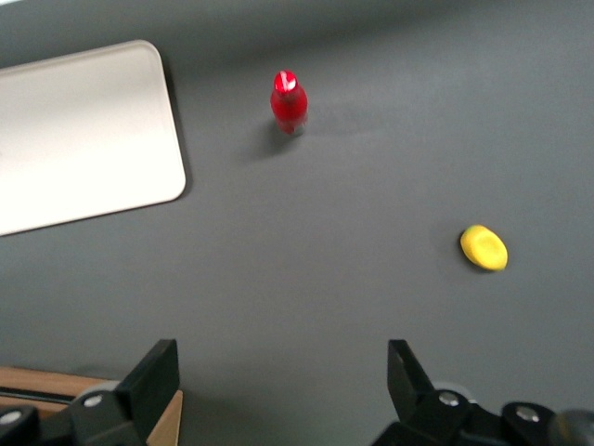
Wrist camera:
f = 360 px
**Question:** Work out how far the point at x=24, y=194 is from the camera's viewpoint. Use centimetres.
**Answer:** 61.1

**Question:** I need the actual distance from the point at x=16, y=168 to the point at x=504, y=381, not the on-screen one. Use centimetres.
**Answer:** 92.4

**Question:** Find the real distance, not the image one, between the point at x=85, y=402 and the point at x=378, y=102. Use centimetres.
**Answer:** 60.2

